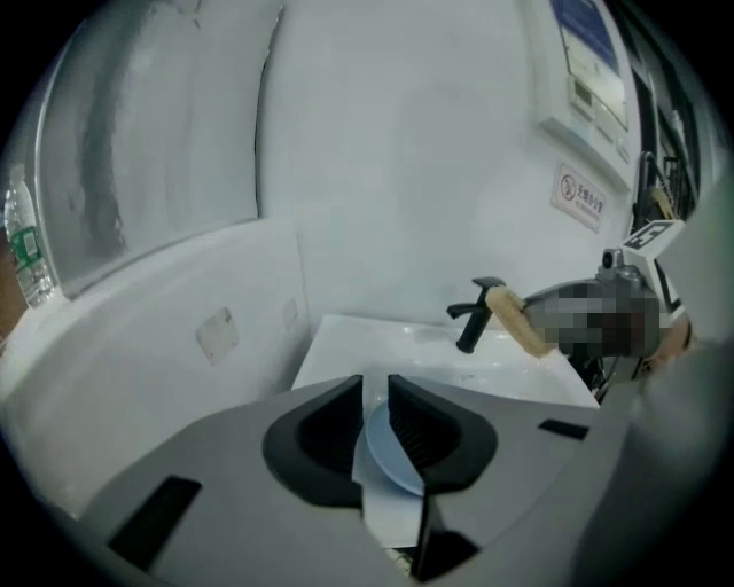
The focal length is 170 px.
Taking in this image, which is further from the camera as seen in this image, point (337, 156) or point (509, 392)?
point (509, 392)

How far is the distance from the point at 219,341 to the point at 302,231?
272 mm

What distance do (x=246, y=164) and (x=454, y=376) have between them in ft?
2.019

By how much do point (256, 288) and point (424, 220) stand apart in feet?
1.090

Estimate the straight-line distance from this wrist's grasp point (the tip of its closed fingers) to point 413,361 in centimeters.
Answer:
26.0

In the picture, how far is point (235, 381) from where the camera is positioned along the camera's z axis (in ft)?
0.630

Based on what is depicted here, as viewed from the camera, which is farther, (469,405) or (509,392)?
(509,392)

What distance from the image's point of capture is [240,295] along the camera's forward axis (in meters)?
0.208

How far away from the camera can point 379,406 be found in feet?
0.931

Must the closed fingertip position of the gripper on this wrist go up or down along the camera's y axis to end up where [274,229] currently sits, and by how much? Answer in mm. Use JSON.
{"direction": "up", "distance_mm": 166}

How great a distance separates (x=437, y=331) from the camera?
406 millimetres

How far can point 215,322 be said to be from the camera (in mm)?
164

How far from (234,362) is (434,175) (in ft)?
1.503

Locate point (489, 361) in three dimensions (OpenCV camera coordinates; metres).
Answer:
(0.276, 0.160, 0.336)

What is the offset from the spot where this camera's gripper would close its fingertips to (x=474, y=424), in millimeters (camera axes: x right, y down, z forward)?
(26, -11, -68)

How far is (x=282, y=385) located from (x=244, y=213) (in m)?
0.367

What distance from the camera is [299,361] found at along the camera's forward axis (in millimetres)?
410

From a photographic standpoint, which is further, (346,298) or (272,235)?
(346,298)

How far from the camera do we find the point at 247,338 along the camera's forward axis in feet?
0.729

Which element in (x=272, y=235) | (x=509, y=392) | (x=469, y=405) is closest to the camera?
(x=469, y=405)

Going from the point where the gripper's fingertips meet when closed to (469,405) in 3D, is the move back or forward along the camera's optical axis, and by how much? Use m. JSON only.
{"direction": "back", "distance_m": 0.054}

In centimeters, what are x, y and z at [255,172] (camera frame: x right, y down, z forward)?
(-24.2, -25.5, 28.5)

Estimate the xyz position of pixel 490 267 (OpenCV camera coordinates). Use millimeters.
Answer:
(285, -58, 357)

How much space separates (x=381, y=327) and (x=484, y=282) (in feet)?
0.797

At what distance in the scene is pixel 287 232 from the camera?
1.055 ft

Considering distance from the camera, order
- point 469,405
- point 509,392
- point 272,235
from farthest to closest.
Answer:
point 509,392
point 272,235
point 469,405

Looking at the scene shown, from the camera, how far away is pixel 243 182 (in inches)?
10.28
